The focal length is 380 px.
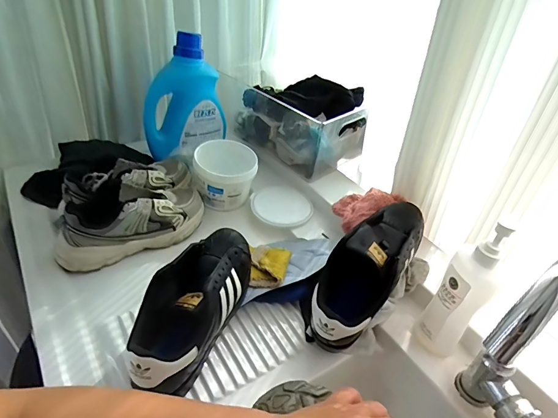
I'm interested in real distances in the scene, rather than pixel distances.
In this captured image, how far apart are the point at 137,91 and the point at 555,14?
0.74 metres

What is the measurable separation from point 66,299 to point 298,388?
0.38 meters

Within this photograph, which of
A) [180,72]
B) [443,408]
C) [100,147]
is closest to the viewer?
[443,408]

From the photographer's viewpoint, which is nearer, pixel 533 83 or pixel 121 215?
pixel 533 83

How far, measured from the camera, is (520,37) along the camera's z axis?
439 mm

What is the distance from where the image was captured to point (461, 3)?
1.562 feet

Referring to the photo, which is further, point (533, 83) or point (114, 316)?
point (114, 316)

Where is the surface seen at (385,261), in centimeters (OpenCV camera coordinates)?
(14.7, 7.3, 52.2)

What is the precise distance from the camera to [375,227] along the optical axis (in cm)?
56.9

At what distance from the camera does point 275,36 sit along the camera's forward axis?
915 millimetres

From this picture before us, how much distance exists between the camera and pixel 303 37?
3.150 ft

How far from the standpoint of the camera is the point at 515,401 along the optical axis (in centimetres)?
43.9

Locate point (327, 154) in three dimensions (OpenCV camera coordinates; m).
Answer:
(0.099, -0.111, 0.761)

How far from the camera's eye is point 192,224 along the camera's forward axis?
0.68m

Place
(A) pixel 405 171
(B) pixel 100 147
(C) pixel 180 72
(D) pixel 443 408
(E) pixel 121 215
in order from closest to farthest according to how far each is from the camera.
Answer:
(D) pixel 443 408 < (E) pixel 121 215 < (A) pixel 405 171 < (C) pixel 180 72 < (B) pixel 100 147

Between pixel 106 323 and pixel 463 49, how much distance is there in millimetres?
625

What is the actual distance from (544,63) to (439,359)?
405mm

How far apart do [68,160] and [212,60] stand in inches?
15.39

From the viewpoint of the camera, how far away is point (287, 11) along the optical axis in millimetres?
886

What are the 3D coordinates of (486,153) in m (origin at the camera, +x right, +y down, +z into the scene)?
(0.293, -0.078, 0.529)

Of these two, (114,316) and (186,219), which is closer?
(114,316)

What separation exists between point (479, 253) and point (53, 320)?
1.890ft

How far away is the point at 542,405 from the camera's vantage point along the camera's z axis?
1.569 feet
